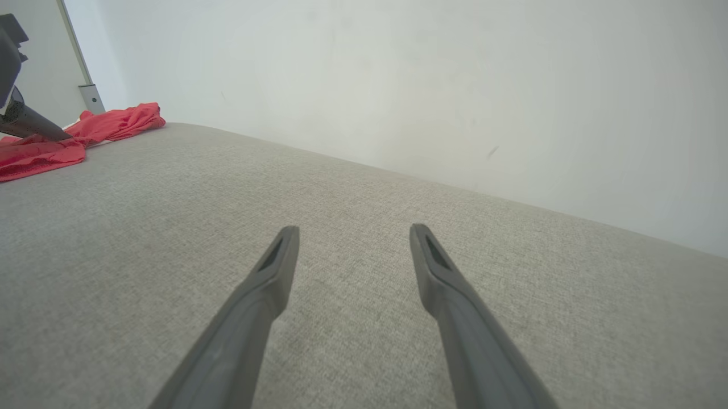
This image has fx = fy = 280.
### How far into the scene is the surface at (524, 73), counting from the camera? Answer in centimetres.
31.5 cm

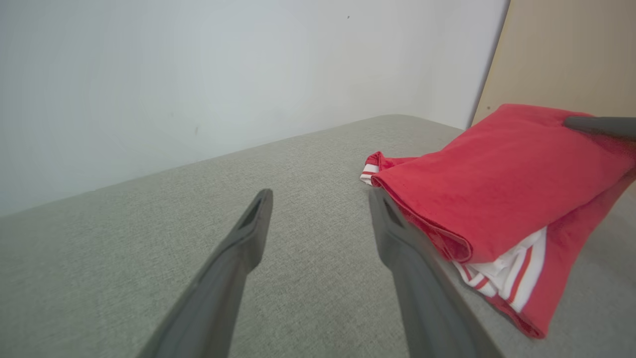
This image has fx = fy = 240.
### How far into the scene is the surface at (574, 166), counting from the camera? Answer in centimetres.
20.6 cm

